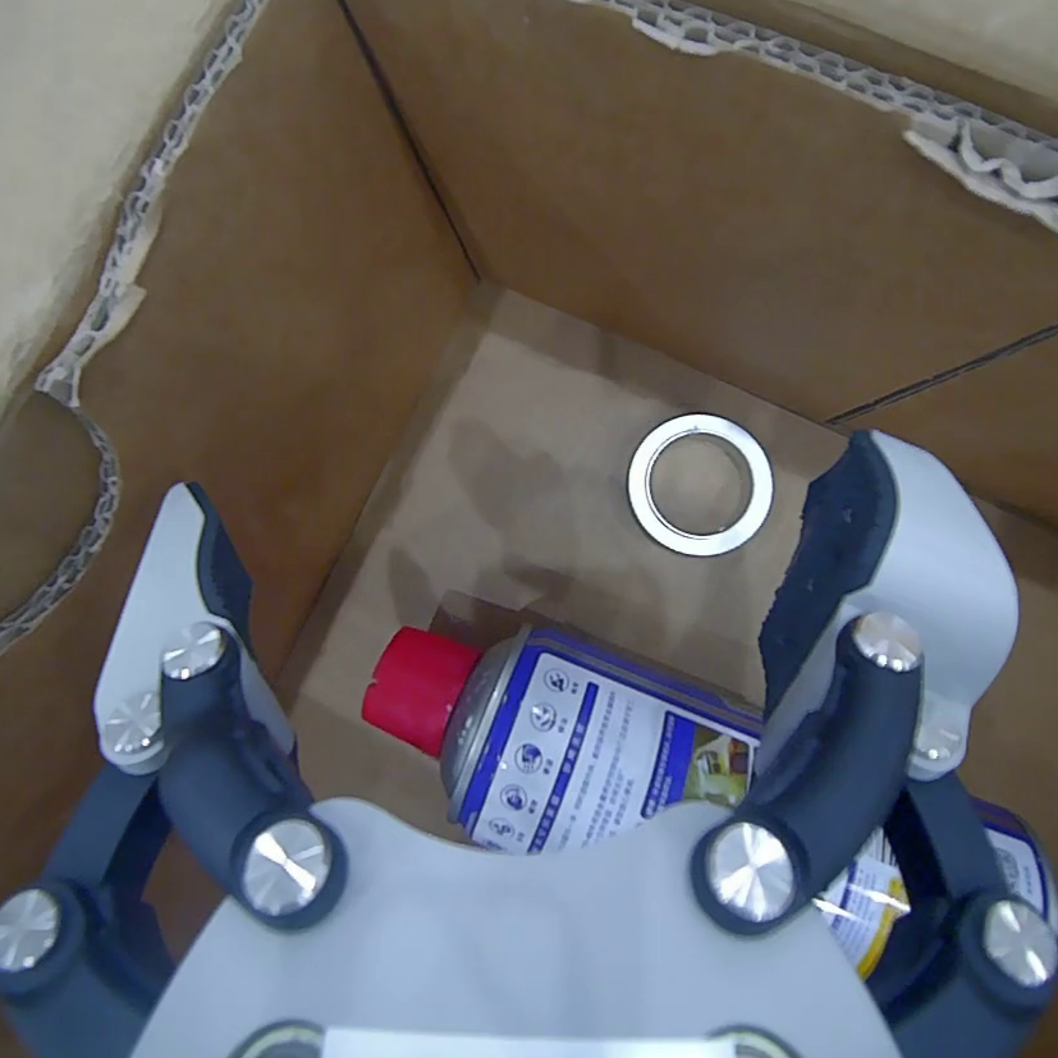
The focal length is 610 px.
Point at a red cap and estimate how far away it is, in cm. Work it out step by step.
Location: (418, 672)
Opposite edges: (395, 738), (439, 636)
Size in pixels = sqrt((439 - 395)^2 + (738 - 636)^2) = 111 px
Actual size: about 3.2 cm
Distance = focal length * actual size / size in pixels = 610 * 3.2 / 111 = 17.6 cm
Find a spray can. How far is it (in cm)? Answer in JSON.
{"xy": [566, 737], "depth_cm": 15.9}
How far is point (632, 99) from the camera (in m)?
0.102
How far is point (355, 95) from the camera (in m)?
0.123
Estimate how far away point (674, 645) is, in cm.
21.9
